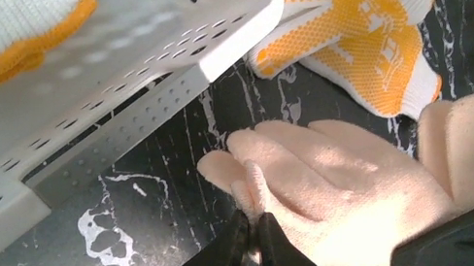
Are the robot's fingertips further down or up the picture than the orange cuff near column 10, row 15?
Down.

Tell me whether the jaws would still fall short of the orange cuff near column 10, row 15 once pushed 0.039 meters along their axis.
Yes.

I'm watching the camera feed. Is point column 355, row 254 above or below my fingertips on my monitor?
Below.

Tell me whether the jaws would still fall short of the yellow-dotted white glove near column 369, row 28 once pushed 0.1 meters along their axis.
Yes.

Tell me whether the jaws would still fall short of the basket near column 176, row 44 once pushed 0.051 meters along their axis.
Yes.

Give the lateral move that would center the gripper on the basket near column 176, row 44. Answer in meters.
0.043 meters to the left.

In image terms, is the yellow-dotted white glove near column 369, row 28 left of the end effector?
No.

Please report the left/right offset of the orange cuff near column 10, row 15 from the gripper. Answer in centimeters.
10.7 centimeters to the left.

